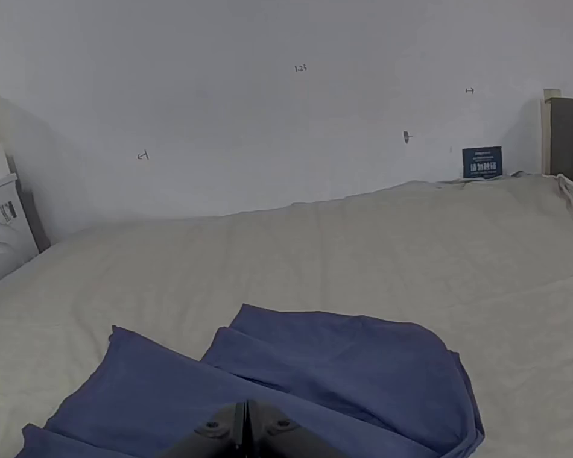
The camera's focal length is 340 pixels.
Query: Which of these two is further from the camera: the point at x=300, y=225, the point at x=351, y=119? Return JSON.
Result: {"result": "point at x=351, y=119"}
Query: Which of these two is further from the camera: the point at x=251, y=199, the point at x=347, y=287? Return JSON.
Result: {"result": "point at x=251, y=199"}
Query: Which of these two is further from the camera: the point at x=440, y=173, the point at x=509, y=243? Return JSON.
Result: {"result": "point at x=440, y=173"}
